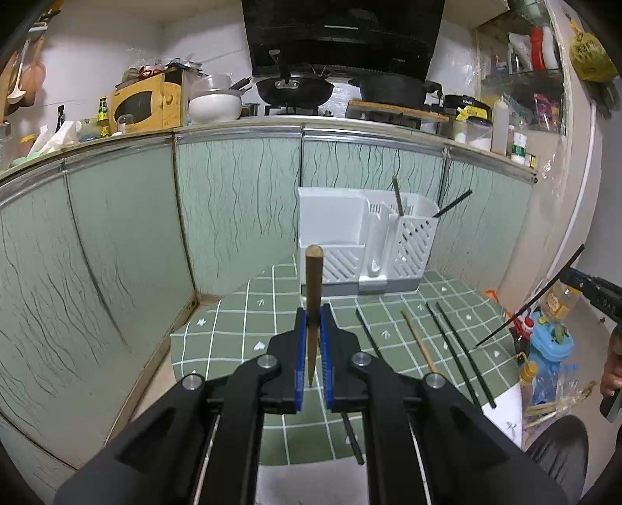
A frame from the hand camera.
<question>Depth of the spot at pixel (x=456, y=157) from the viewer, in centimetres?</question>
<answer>It's about 59.5 centimetres away.</answer>
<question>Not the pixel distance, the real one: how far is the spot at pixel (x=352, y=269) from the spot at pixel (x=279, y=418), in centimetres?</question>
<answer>My estimate is 25.9 centimetres.</answer>
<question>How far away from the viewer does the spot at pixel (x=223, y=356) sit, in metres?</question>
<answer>Its depth is about 0.296 metres.</answer>
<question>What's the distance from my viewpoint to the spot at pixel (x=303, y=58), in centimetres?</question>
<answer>Looks like 87.2 centimetres.</answer>
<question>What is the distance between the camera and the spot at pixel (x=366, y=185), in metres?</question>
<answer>Depth: 0.692 metres.</answer>
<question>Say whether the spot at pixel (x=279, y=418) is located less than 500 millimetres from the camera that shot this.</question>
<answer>Yes</answer>
